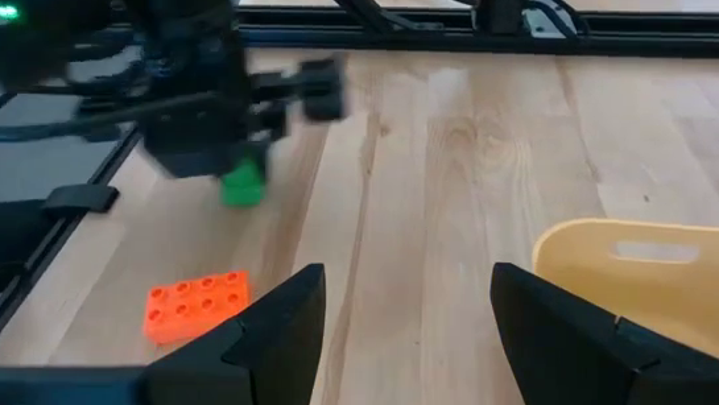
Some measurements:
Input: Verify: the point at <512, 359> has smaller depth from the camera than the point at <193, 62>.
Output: Yes.
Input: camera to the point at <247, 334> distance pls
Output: Roughly 6.7 cm.
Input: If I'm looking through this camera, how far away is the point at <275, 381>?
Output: Roughly 6.6 cm.
